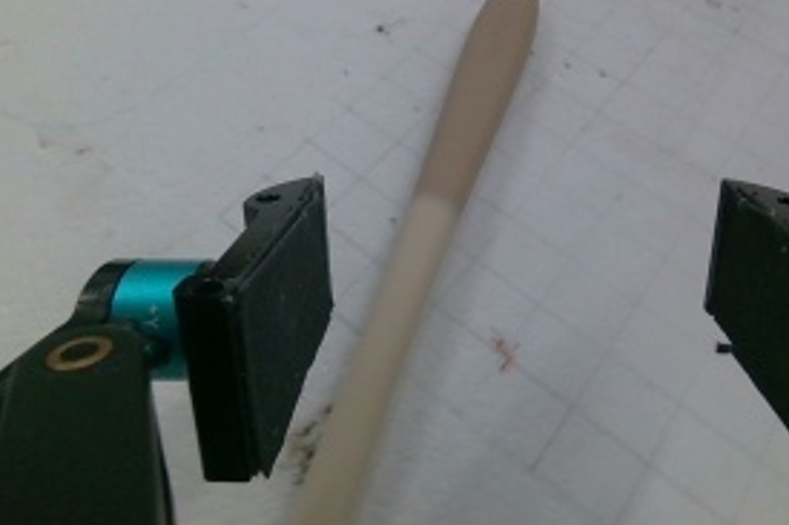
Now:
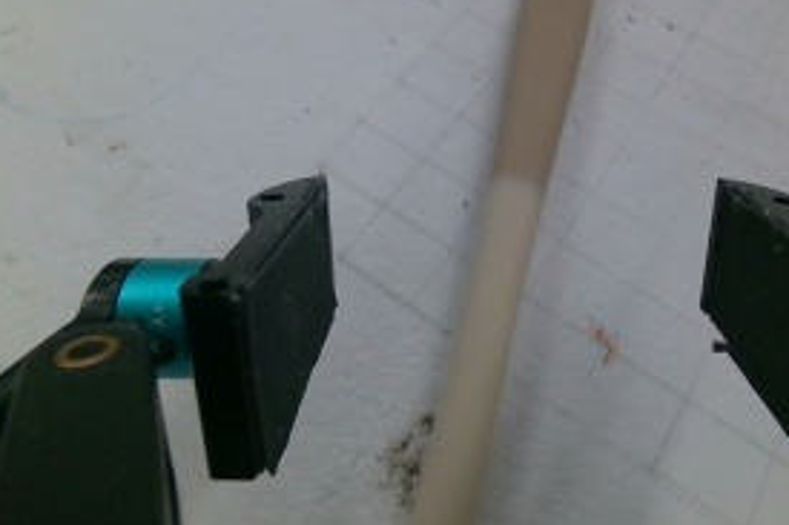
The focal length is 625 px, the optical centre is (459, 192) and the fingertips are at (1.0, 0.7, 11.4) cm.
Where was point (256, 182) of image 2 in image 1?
[206, 188]
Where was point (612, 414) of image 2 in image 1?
[503, 416]
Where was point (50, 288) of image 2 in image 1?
[6, 271]
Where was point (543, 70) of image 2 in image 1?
[475, 104]
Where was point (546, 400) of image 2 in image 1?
[443, 399]
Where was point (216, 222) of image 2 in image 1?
[165, 221]
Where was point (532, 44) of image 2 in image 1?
[468, 81]
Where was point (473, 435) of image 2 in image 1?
[369, 425]
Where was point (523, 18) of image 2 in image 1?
[465, 58]
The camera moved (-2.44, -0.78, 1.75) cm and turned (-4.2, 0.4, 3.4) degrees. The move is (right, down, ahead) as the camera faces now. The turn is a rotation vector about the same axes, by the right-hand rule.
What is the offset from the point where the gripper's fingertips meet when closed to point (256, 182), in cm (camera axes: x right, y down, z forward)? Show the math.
Same point in image 1: (206, 188)
Lens distortion: small
With the camera's turn undone = (206, 188) rotated by (4.2, -0.4, -3.4) degrees = (199, 157)
Disparity in x = 199 - 256 = -57 px
Pixels from centre = 199 - 459 = -260 px
Depth = (focal length * move right - pixels from centre * move ahead) / disparity = (625 * (-2.44) - (-260) * 1.75) / (-57) = (-1525 - (-455)) / (-57) = -1070 / (-57) = 18.8 cm
Right of the camera = (x - centre x) * depth / focal length = (256 - 459) * 18.8 / 625 = -6.1 cm
Down from the camera = (y - centre y) * depth / focal length = (182 - 192) * 18.8 / 625 = -0.3 cm
Offset = (right, down, depth) - fingertips = (-6.1, -0.3, 18.8) - (1.0, 0.7, 11.4) = (-7.1, -1.0, 7.4) cm
Between the fingers? no
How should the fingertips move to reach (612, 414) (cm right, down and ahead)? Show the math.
Same point in image 1: (503, 416)
Lens distortion: small
With the camera's turn undone = (503, 416) rotated by (4.2, -0.4, -3.4) degrees = (509, 363)
Disparity in x = 509 - 612 = -103 px
Pixels from centre = 509 - 459 = 50 px
Depth = (focal length * move right - pixels from centre * move ahead) / disparity = (625 * (-2.44) - 50 * 1.75) / (-103) = (-1525 - 87.5) / (-103) = -1612.5 / (-103) = 15.7 cm
Right of the camera = (x - centre x) * depth / focal length = (612 - 459) * 15.7 / 625 = 3.8 cm
Down from the camera = (y - centre y) * depth / focal length = (414 - 192) * 15.7 / 625 = 5.6 cm
Offset = (right, down, depth) - fingertips = (3.8, 5.6, 15.7) - (1.0, 0.7, 11.4) = (2.8, 4.9, 4.3) cm
Between the fingers? no
